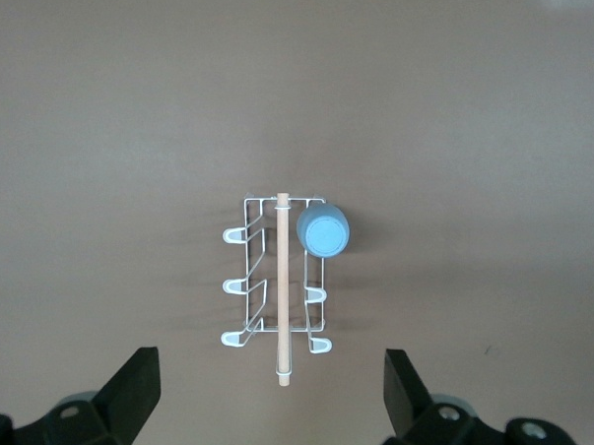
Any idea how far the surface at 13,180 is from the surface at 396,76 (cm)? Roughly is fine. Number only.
65
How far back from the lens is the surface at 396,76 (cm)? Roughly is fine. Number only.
62
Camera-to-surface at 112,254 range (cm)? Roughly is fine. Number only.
64
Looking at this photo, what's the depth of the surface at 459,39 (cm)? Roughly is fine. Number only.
62
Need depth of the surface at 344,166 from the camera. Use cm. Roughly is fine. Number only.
63
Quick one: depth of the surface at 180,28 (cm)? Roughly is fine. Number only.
61
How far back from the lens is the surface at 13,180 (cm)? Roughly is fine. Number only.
63
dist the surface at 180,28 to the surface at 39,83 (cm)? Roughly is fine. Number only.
24
